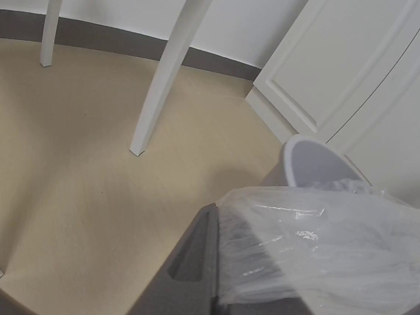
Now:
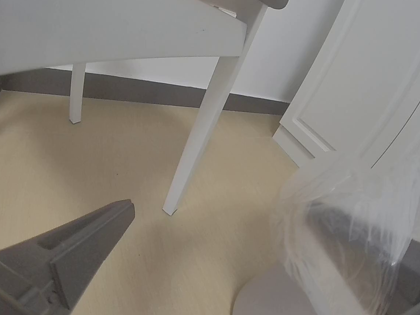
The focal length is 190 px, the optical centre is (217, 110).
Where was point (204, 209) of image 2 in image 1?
[172, 153]
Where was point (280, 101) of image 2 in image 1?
[255, 66]
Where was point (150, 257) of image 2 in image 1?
[114, 196]
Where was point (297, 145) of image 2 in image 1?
[268, 106]
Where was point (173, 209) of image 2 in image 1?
[140, 149]
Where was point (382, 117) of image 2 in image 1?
[352, 81]
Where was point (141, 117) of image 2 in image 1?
[113, 66]
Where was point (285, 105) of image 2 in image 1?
[258, 70]
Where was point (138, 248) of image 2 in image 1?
[102, 185]
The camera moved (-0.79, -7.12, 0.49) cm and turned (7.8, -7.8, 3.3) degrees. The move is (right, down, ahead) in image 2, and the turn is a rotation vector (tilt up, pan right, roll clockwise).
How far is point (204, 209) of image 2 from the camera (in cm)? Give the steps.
In image 1: (172, 153)
Lens distortion: too large to triangulate
Depth by eye ≈ 41.5 cm
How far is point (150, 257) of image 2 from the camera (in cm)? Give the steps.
In image 1: (114, 196)
Lens distortion: too large to triangulate
Depth by eye ≈ 27.9 cm
